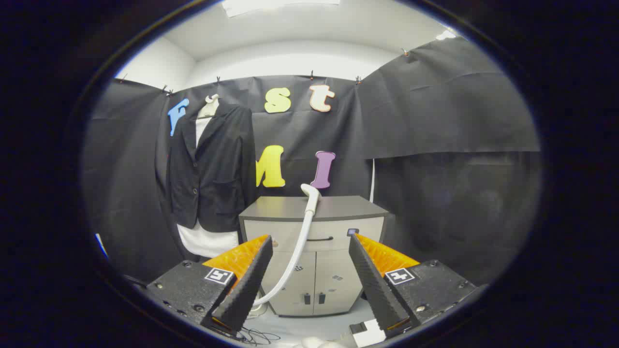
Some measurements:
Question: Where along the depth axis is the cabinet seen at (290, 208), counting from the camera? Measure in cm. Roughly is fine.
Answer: 60

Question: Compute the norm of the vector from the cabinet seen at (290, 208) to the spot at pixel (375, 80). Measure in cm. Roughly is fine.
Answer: 106

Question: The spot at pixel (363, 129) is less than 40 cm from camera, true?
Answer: no

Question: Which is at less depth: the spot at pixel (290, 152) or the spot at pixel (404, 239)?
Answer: spot at pixel (404, 239)

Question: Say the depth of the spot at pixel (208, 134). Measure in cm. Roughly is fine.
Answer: 53

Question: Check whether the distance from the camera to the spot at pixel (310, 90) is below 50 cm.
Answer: no

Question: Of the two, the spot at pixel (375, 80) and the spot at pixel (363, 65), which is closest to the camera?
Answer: spot at pixel (375, 80)

